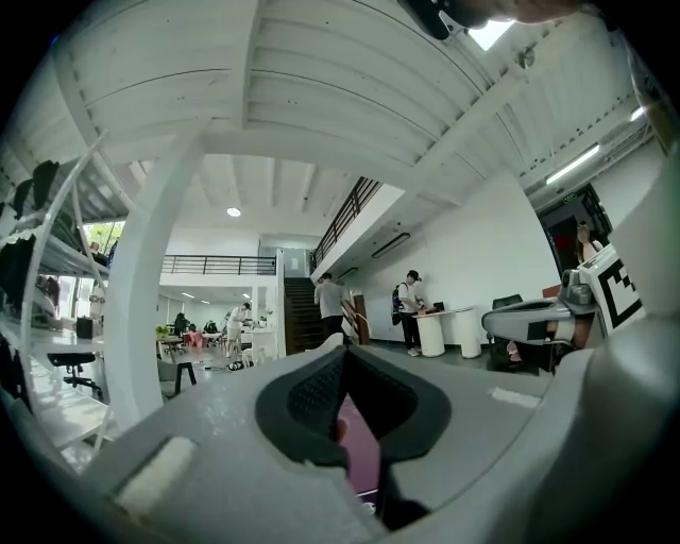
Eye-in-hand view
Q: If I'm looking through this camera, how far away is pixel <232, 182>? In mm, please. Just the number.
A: 4244
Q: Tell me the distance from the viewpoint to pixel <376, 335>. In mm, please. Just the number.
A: 4339
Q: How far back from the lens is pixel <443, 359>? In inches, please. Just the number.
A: 80.7
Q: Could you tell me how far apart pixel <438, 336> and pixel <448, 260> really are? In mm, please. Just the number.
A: 1337
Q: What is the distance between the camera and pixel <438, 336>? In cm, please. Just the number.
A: 236.0
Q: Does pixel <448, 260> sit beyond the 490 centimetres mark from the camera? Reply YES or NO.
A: NO
